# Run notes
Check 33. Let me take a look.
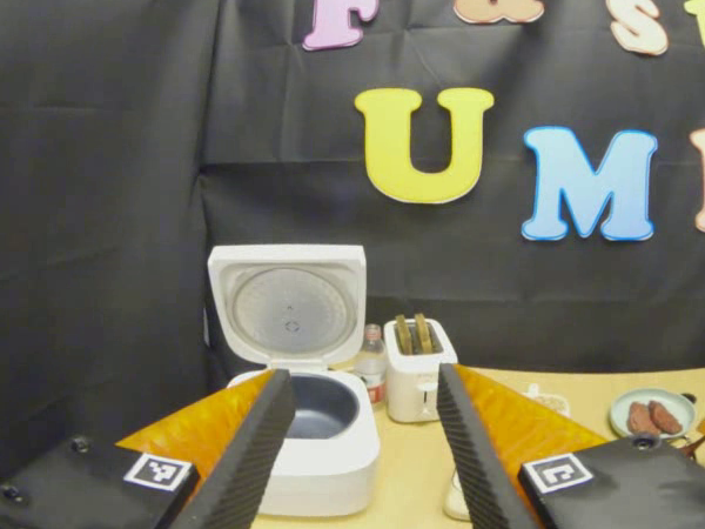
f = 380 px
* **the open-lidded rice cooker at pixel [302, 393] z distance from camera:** 68.1 cm
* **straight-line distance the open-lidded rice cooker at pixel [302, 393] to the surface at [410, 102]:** 82.9 cm
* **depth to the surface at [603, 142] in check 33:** 73.7 cm
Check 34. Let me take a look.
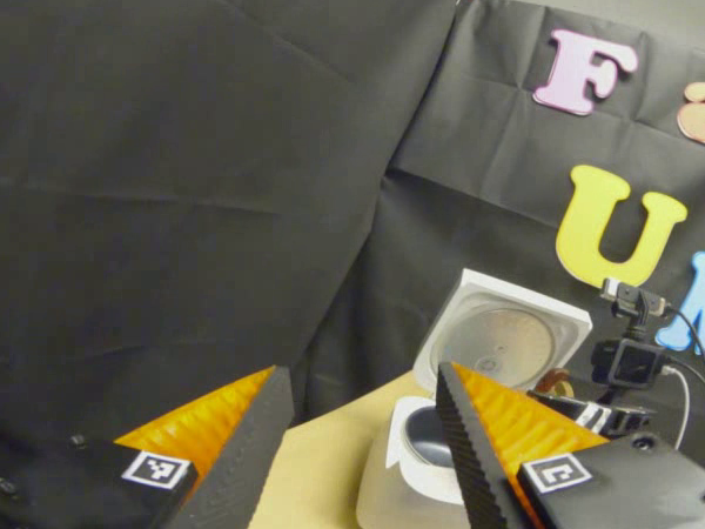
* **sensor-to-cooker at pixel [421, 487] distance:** 35.6 cm
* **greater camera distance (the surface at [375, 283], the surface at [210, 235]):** the surface at [375, 283]
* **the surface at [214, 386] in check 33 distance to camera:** 121.4 cm
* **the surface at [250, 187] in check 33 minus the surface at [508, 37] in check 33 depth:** 37.1 cm
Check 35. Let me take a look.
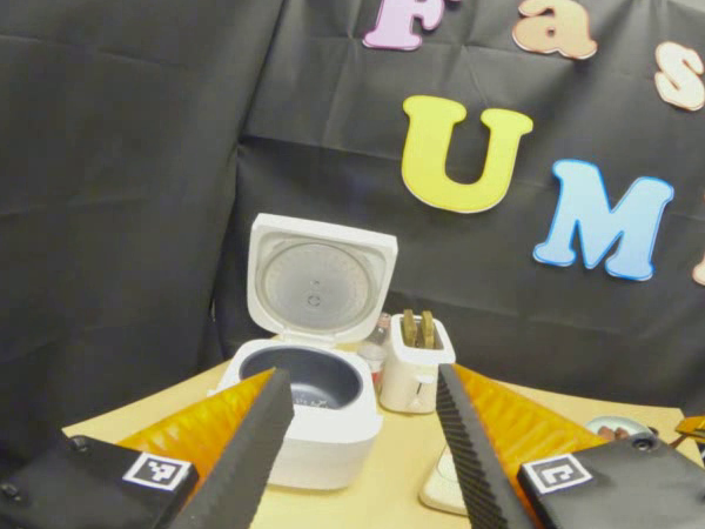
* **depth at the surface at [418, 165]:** 101.0 cm
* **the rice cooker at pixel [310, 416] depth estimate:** 48.0 cm
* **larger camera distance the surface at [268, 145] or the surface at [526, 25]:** the surface at [268, 145]
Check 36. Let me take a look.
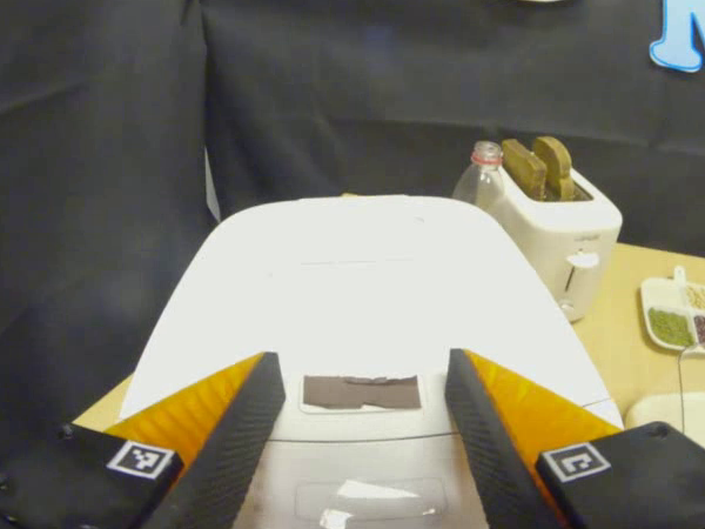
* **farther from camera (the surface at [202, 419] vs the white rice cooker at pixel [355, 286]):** the white rice cooker at pixel [355, 286]
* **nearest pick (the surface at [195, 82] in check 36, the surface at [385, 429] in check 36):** the surface at [385, 429] in check 36
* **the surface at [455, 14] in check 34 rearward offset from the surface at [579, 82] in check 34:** 23.0 cm
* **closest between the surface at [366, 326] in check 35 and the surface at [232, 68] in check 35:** the surface at [366, 326] in check 35
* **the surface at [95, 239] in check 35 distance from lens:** 80.0 cm
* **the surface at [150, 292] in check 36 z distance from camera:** 77.1 cm
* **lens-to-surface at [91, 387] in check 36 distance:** 65.5 cm
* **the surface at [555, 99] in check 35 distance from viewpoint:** 83.3 cm
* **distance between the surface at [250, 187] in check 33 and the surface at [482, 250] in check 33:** 72.6 cm
